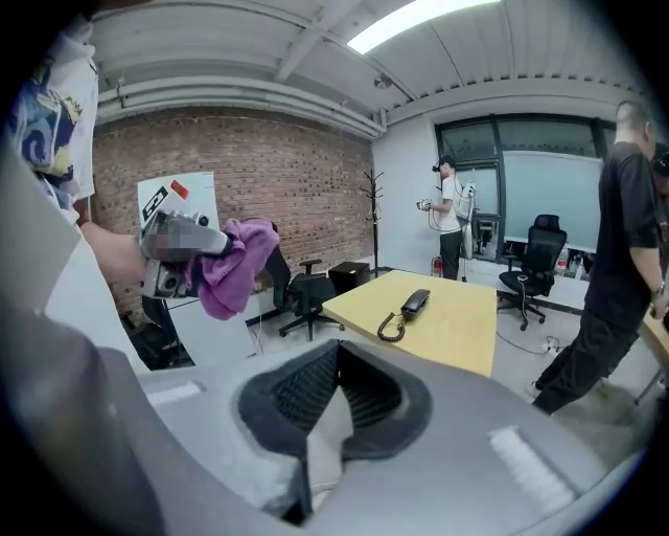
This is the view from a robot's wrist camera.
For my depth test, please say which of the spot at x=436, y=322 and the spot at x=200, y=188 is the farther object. spot at x=200, y=188
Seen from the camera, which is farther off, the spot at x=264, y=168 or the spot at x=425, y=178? spot at x=425, y=178
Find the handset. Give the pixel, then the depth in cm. x=415, y=300, 44.2 centimeters
